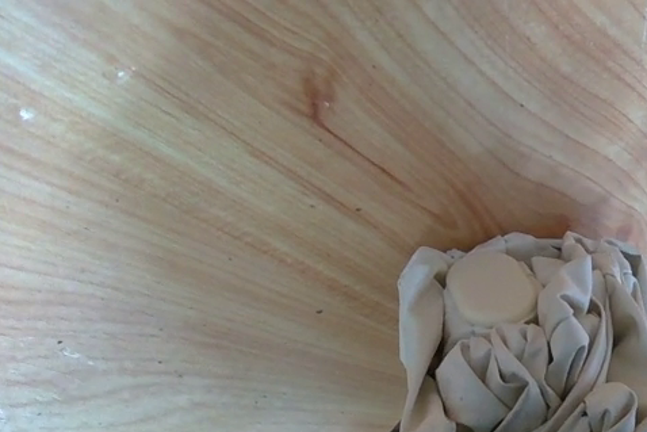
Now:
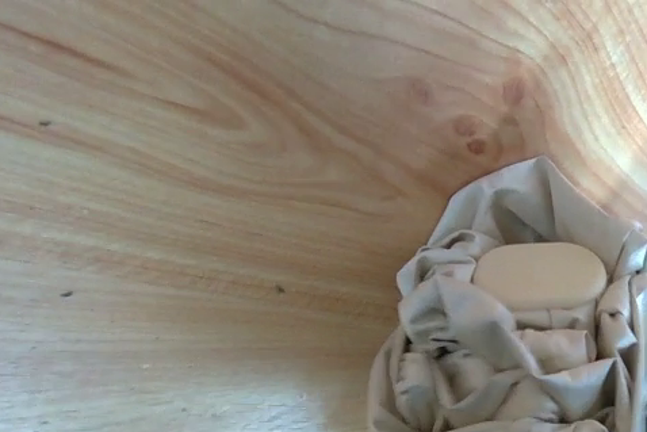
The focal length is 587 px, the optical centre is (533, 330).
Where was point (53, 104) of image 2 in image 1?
[367, 200]
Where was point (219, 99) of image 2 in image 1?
[449, 210]
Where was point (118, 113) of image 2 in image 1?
[395, 209]
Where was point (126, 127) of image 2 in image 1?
[395, 218]
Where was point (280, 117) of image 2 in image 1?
[477, 225]
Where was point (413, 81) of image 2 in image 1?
[560, 215]
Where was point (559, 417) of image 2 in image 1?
moved
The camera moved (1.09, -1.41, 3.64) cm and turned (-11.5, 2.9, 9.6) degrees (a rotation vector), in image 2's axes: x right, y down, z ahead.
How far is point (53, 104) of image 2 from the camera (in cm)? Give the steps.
Same point in image 1: (367, 200)
Lens distortion: too large to triangulate
Depth by eye: about 6.2 cm
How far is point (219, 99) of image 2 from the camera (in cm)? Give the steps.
Same point in image 1: (449, 210)
Lens distortion: small
Corrected for the turn = (449, 210) rotated by (11.5, -2.9, -9.6) degrees = (382, 99)
Parallax in x = 382 - 219 = 163 px
Pixels from centre = 382 - 533 = -151 px
Depth = (focal length * move right - pixels from centre * move ahead) / parallax = (587 * 1.09 - (-151) * 3.64) / 163 = (639.83 - (-549.64)) / 163 = 1189.47 / 163 = 7.3 cm
